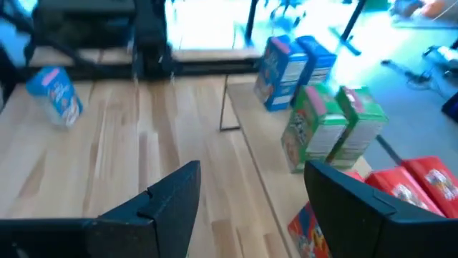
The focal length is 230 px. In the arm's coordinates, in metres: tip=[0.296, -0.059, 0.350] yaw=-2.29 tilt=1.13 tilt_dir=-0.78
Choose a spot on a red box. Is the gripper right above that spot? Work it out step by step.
Red box: at (428, 170)
Going straight down, the gripper lands: below the picture
Offset right in the picture ~ 0.205 m
Offset up in the picture ~ 0.074 m
Picture right, in the arm's axes = (cos(yaw), sin(yaw)) = (cos(-2.29), sin(-2.29)) = (-0.659, -0.752)
Picture up, in the arm's axes = (-sin(yaw), cos(yaw)) = (0.752, -0.659)
Move = offset right * picture right + offset up * picture up = 0.205 * (-0.659, -0.752) + 0.074 * (0.752, -0.659) = (-0.079, -0.203) m
Target = tip + move = (0.296, -0.059) + (-0.079, -0.203) = (0.217, -0.262) m
Length of the move = sqrt((-0.079)**2 + (-0.203)**2) = 0.218 m
Lined up (within 0.02 m)? 0.218 >= 0.02, so no
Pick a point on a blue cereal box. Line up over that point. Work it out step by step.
Blue cereal box: at (283, 63)
Going straight down, the gripper lands: below the picture
Offset right in the picture ~ 0.087 m
Offset up in the picture ~ 0.286 m
Picture right, in the arm's axes = (cos(yaw), sin(yaw)) = (cos(-2.29), sin(-2.29)) = (-0.659, -0.752)
Picture up, in the arm's axes = (-sin(yaw), cos(yaw)) = (0.752, -0.659)
Move = offset right * picture right + offset up * picture up = 0.087 * (-0.659, -0.752) + 0.286 * (0.752, -0.659) = (0.158, -0.254) m
Target = tip + move = (0.296, -0.059) + (0.158, -0.254) = (0.454, -0.313) m
Length of the move = sqrt(0.158**2 + (-0.254)**2) = 0.299 m
Lined up before moving (within 0.02 m)? 0.299 >= 0.02, so no
